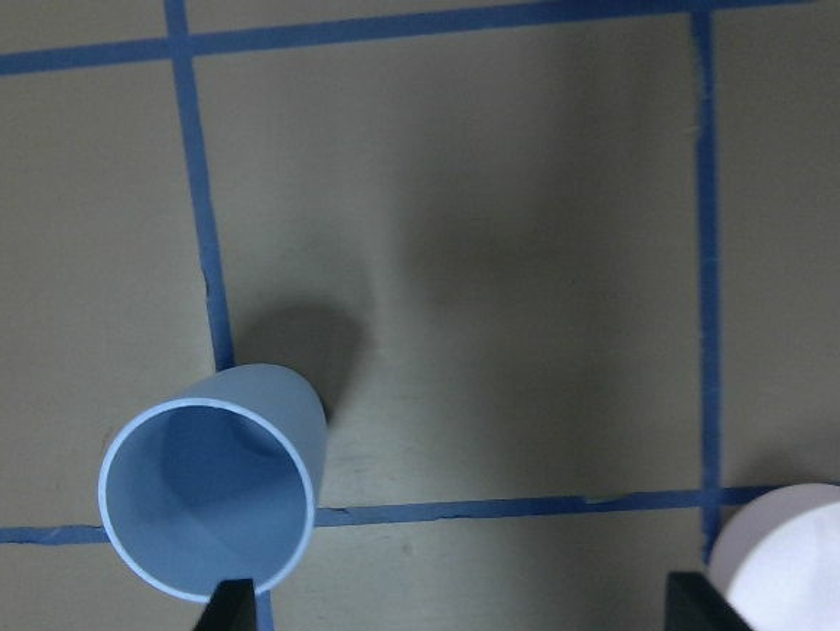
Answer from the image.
how far is the cup at x=208, y=481 off the gripper centerline, left or right (m)? No need to be exact. Leave out the unit. Use signs: + is right.
=> -0.10
i need the depth for the cup at x=208, y=481
(in m) No need to be exact. Leave out the unit.
=> 0.31
